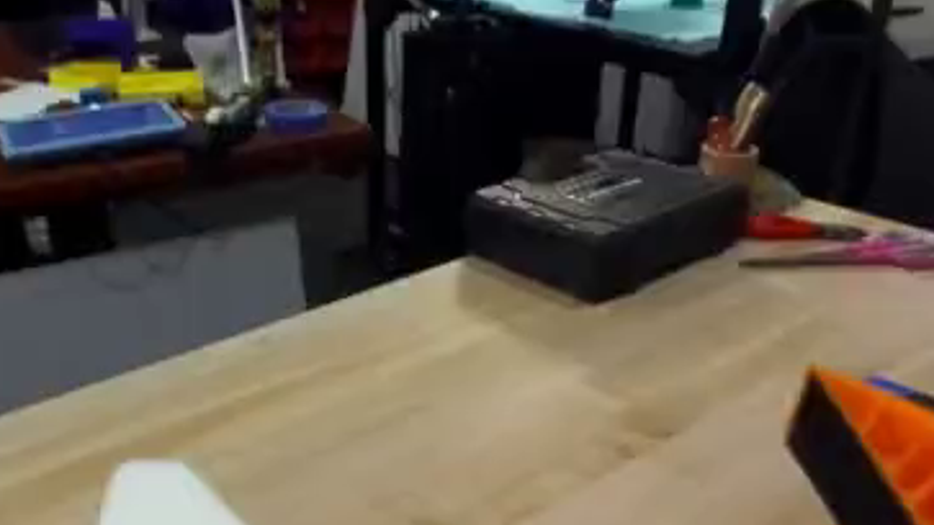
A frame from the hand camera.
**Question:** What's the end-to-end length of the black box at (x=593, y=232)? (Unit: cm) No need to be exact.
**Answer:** 26cm, roughly.

